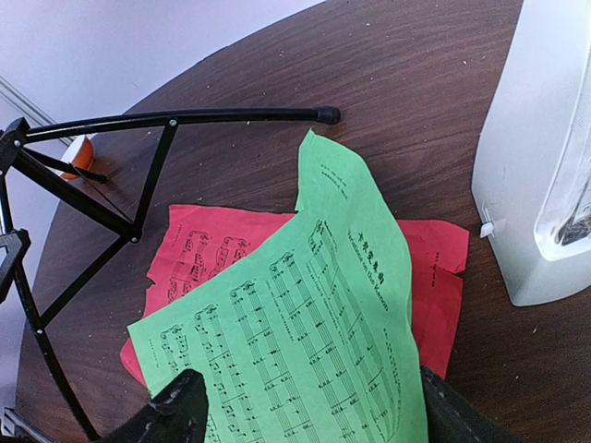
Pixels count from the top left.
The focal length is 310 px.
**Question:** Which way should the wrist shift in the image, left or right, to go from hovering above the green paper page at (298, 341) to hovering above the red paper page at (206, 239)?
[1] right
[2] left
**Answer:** [2]

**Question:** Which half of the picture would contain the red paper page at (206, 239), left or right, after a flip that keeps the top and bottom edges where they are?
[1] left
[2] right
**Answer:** [2]

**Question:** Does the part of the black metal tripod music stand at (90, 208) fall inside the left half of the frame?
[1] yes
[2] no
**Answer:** [1]

